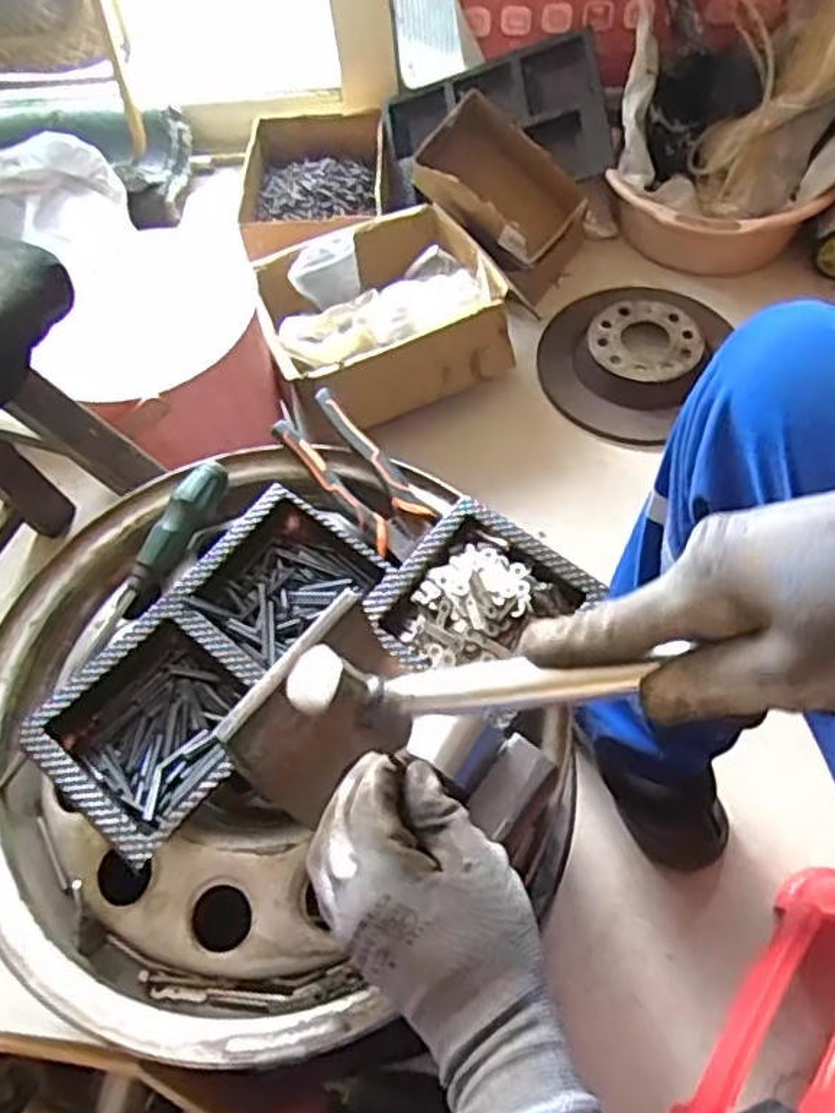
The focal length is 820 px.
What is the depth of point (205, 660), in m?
0.507
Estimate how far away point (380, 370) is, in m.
0.999
